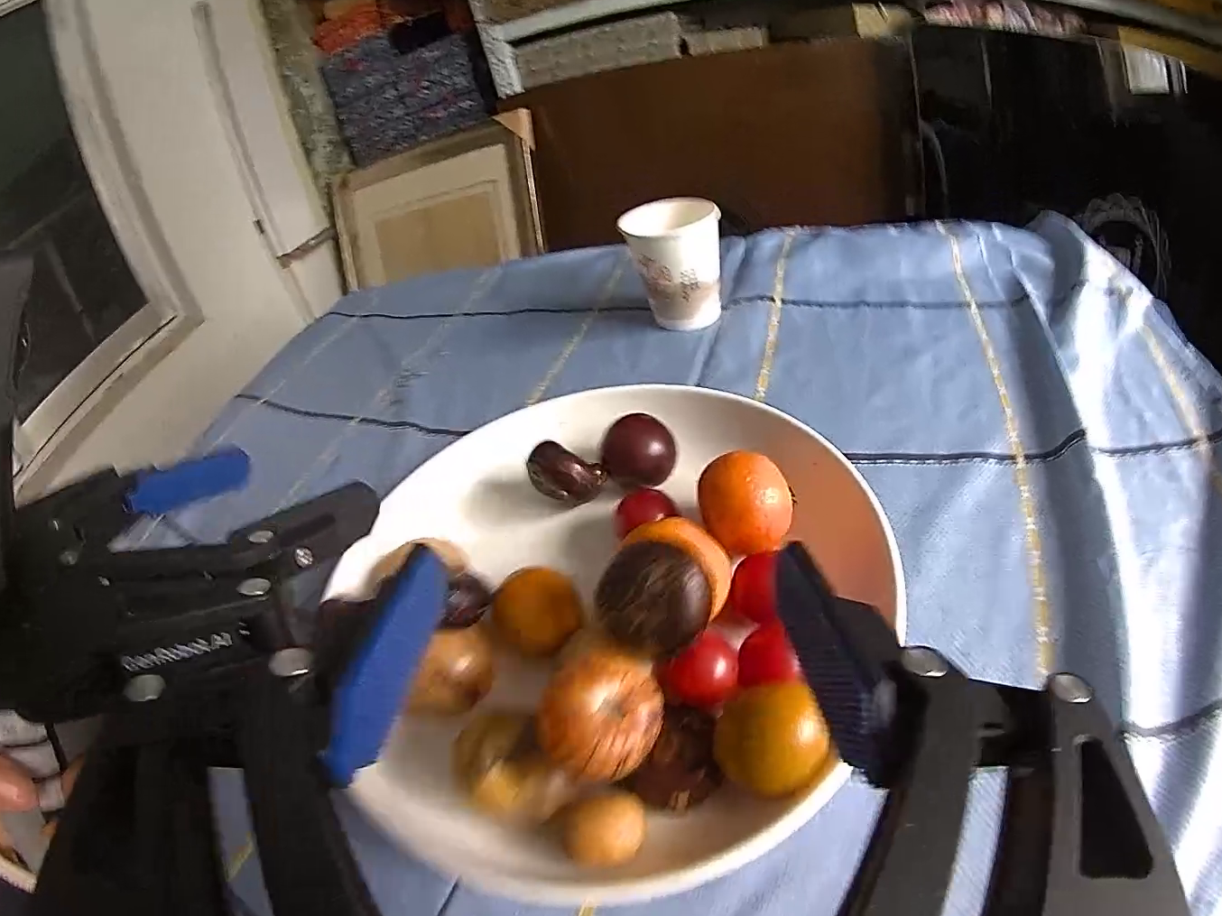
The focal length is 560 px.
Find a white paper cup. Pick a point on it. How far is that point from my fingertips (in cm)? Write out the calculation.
Where the fingertips would meet: at (616, 560), depth ≈ 12.9 cm
White paper cup: at (670, 237), depth ≈ 37.0 cm
Forward = object depth − fingertip depth = 37.0 − 12.9 = 24.1 cm
Right of the fingertips ≈ 3.9 cm
Down from the fingertips ≈ -15.3 cm
Total distance = √(forward² + right² + down²) = √(24.1² + 3.9² + (-15.3)²) = 28.8 cm
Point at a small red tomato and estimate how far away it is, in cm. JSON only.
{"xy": [699, 677], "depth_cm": 17.2}
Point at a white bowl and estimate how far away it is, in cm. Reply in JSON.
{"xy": [474, 498], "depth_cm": 30.2}
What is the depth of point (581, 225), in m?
1.299
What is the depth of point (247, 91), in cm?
109.8
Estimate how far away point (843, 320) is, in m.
0.384
